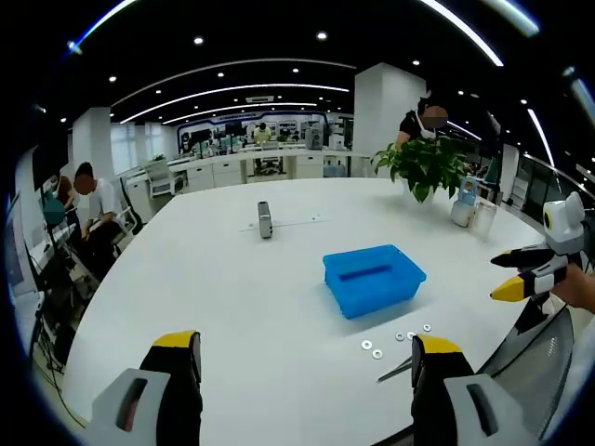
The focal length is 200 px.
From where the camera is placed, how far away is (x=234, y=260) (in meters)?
0.442

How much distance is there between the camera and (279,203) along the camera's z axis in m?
0.765

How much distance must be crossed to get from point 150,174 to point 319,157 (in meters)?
2.632

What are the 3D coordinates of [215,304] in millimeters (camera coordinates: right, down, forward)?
(-168, 127, 324)

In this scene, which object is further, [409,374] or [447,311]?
[447,311]

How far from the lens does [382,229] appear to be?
23.47 inches

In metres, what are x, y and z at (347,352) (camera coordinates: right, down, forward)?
(0.064, 0.175, 0.253)

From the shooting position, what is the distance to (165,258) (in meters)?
0.429

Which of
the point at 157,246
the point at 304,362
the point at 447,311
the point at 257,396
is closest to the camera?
the point at 257,396

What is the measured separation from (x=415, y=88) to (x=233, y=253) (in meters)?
3.243

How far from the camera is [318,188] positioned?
0.949 metres

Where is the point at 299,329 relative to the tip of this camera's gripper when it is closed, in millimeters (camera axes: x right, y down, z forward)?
(-11, 92, 176)

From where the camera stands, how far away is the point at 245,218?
2.090ft

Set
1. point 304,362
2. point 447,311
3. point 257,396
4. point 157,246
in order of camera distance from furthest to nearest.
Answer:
point 157,246 → point 447,311 → point 304,362 → point 257,396

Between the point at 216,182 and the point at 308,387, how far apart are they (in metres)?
2.979

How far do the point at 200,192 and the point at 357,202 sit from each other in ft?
2.578

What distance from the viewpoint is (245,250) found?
0.479 m

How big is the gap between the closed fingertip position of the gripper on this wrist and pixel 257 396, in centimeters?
18.1

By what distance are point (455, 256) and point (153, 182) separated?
3.447 meters

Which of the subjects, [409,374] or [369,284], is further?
[369,284]

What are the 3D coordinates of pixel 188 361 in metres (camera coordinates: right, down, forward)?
(-0.052, 0.056, 0.063)

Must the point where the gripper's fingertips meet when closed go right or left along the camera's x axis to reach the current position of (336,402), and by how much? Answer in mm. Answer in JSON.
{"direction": "right", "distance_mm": 37}

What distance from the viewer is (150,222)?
0.610 metres

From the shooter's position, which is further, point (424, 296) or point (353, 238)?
point (353, 238)

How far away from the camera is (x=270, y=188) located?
3.086 feet

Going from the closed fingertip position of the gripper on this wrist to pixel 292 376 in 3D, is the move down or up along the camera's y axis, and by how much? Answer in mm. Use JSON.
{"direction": "down", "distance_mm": 135}

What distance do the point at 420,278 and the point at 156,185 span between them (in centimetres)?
331.4
